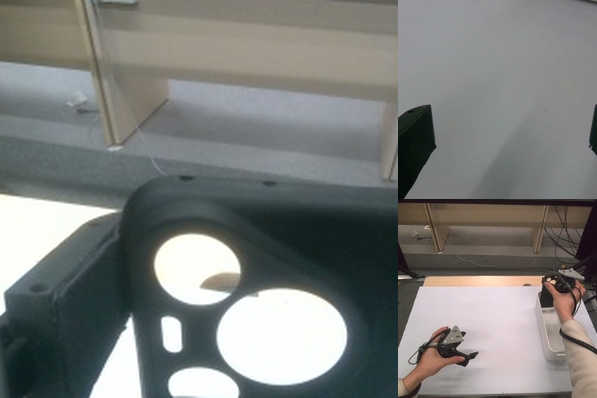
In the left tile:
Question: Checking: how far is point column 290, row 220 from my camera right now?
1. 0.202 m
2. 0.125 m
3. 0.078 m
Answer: 3.

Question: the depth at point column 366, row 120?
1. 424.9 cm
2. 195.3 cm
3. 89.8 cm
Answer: 2.

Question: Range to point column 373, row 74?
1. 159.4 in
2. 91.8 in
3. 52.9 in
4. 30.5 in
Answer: 3.

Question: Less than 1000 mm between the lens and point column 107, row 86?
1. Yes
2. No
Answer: 2.

